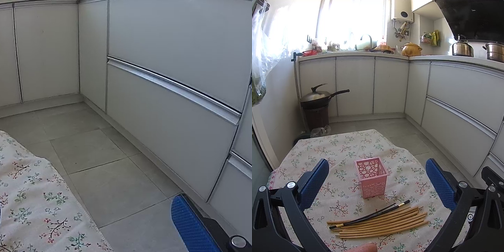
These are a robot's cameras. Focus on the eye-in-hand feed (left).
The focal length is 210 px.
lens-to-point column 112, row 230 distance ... 64.3 centimeters
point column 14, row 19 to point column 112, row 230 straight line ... 120.2 centimeters
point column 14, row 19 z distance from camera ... 101.1 centimeters
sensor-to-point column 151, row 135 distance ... 88.1 centimeters
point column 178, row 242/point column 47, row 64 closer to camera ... point column 178, row 242
